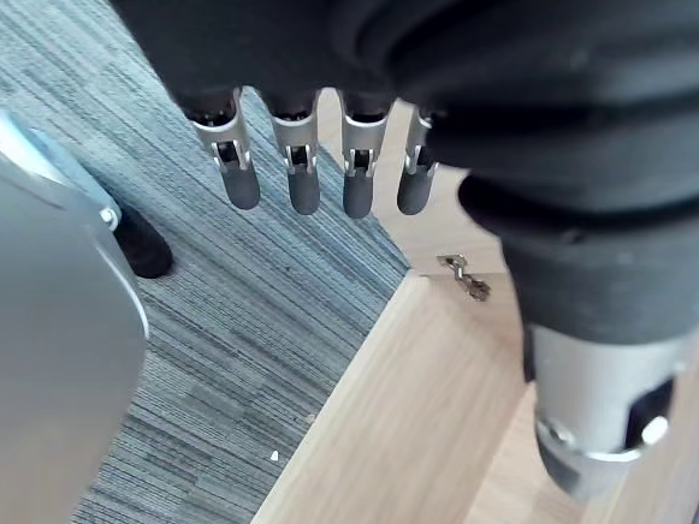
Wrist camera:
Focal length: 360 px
| the spot at <309, 72> vs the spot at <6, 471> closest | spot at <309, 72> |
| Euclidean the spot at <30, 216>–the spot at <398, 353> (inches) | 22.2 |
| the spot at <176, 435> depth value (inches) | 21.4 |
| excess range of the spot at <398, 353> relative to the spot at <532, 339> (inches) | 23.3 |
| the spot at <490, 293> z distance from camera (inches) | 23.4 |
| camera depth of the spot at <30, 216> (inches) | 6.7 |
